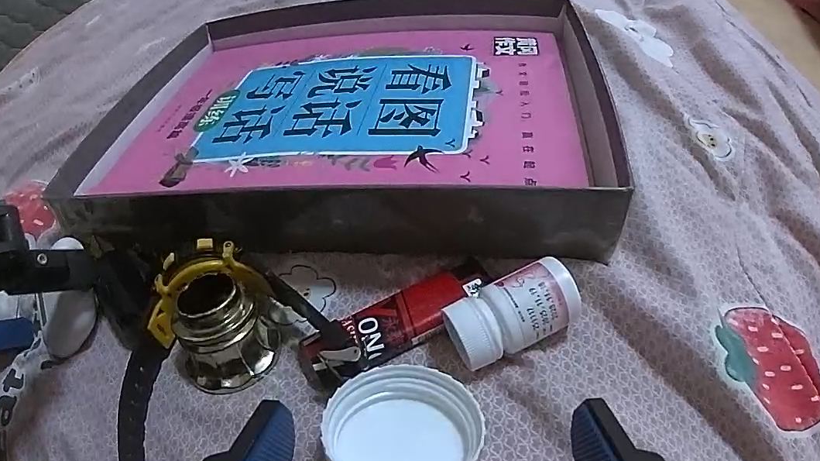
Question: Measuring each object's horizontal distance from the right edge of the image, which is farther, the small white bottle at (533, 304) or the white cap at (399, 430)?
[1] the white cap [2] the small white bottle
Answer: [1]

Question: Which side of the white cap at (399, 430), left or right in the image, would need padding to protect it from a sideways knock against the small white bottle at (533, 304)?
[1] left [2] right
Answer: [2]

